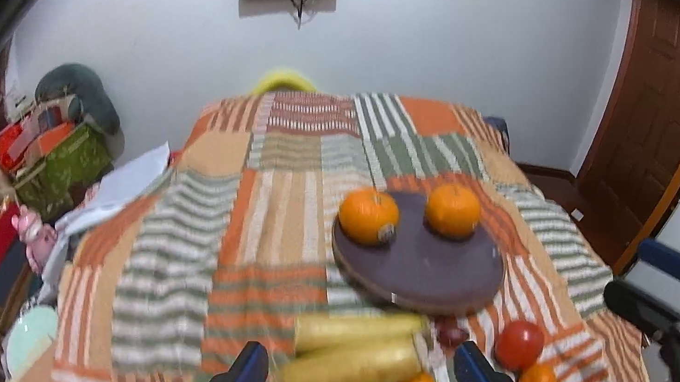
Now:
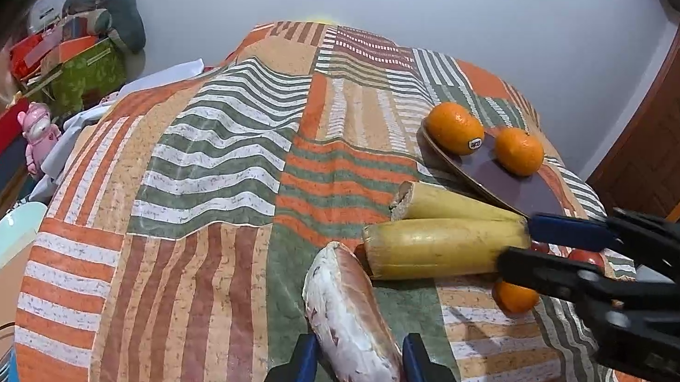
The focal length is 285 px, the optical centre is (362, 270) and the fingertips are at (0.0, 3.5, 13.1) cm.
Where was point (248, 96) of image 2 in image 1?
[178, 229]
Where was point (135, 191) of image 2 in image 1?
[109, 337]
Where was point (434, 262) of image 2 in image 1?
out of view
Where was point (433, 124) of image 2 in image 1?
[341, 222]
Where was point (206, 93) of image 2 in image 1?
[144, 235]
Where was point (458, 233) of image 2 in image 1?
[342, 369]
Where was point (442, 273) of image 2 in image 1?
out of view
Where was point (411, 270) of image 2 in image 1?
out of view
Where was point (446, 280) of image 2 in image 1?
out of view
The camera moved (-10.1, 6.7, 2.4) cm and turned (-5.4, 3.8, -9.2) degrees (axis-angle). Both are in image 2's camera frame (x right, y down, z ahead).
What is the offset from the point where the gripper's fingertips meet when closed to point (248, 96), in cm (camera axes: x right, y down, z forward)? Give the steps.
Same point in image 1: (178, 229)
Lens distortion: too large to triangulate
Depth ≈ 22.7 cm
Right of the camera ≈ -11.3 cm
Down from the camera ≈ -17.2 cm
From the fingertips = (right, down, depth) − fingertips = (-11.3, -17.2, 22.7) − (0.0, 3.5, 13.1) = (-11.3, -20.7, 9.6) cm
Is that point where the fingertips would close? no
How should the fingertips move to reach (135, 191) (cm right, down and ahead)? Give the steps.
Same point in image 1: (109, 337)
Lens distortion: too large to triangulate
Depth ≈ 15.5 cm
Right of the camera ≈ -16.8 cm
Down from the camera ≈ -5.9 cm
From the fingertips = (right, down, depth) − fingertips = (-16.8, -5.9, 15.5) − (0.0, 3.5, 13.1) = (-16.8, -9.4, 2.4) cm
Is that point where the fingertips would close? no
